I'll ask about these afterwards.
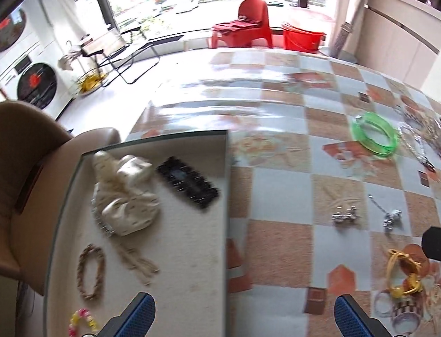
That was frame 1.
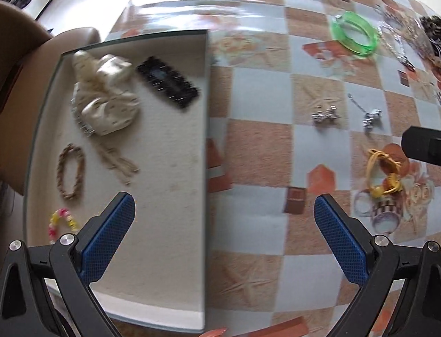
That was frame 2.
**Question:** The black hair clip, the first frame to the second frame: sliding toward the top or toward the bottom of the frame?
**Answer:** toward the top

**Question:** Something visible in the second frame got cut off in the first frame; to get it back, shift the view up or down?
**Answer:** down

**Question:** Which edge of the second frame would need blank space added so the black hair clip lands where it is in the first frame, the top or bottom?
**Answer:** top

